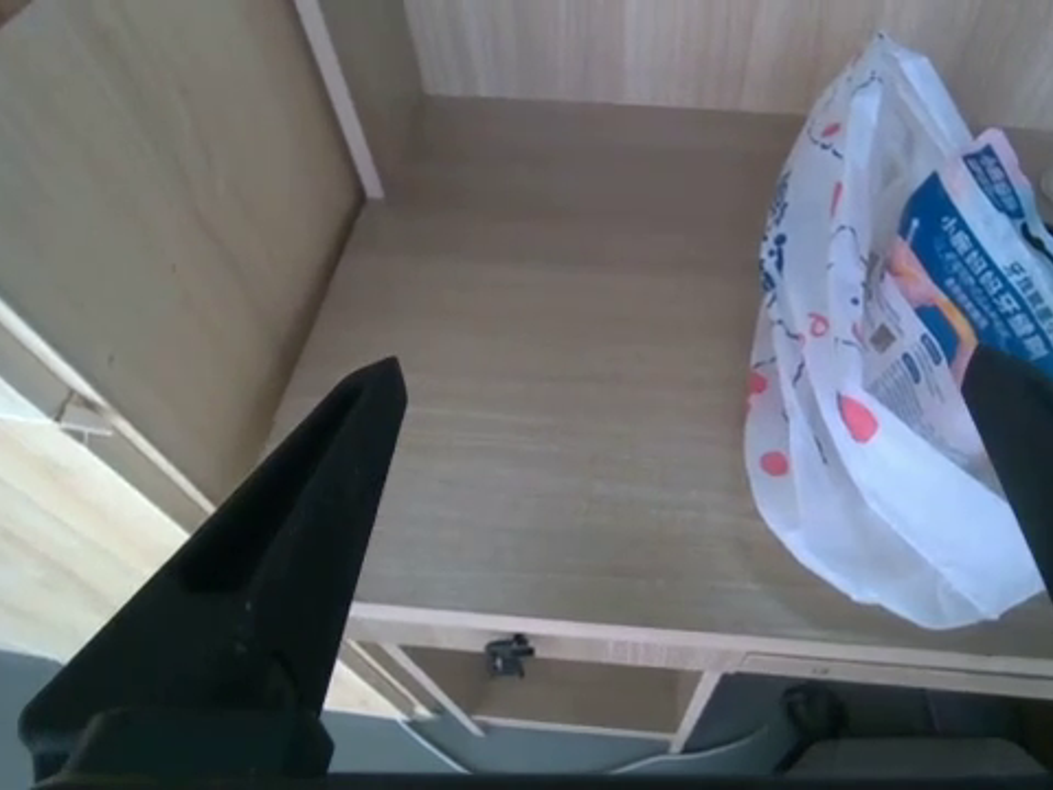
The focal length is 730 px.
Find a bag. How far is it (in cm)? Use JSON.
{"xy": [885, 508], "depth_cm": 38.0}
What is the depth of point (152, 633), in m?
0.07
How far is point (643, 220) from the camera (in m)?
0.57
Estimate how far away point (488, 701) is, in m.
0.94
